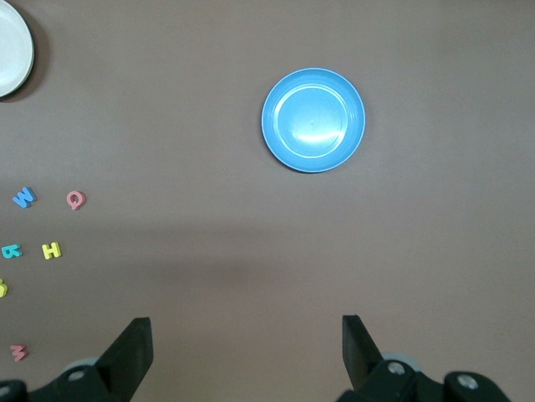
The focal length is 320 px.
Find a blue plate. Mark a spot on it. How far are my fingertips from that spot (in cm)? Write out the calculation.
Where the fingertips would meet: pixel (248, 320), depth ≈ 16.4 cm
Blue plate: pixel (313, 113), depth ≈ 63.3 cm
Ahead = object depth - fingertip depth = 63.3 - 16.4 = 46.9 cm
Right of the fingertips ≈ 9.6 cm
Down from the fingertips ≈ -23.3 cm
Distance = √(ahead² + right² + down²) = √(46.9² + 9.6² + (-23.3)²) = 53.2 cm
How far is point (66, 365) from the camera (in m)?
0.691
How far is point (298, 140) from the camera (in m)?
0.637
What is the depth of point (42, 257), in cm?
67.7
